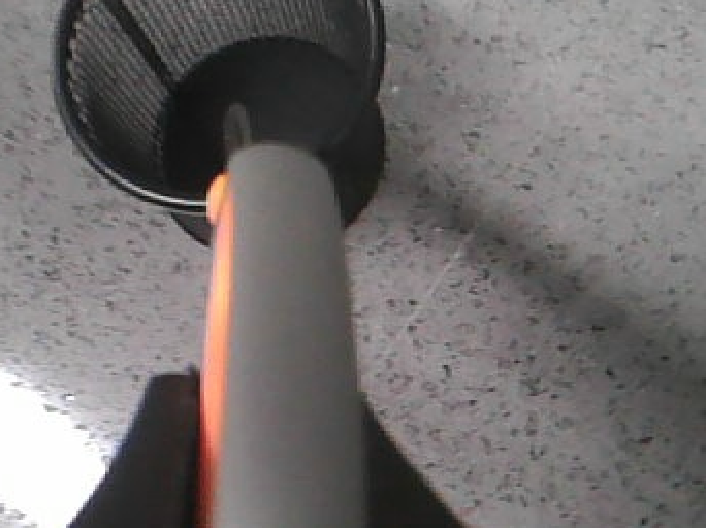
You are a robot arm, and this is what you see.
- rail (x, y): not visible
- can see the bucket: yep
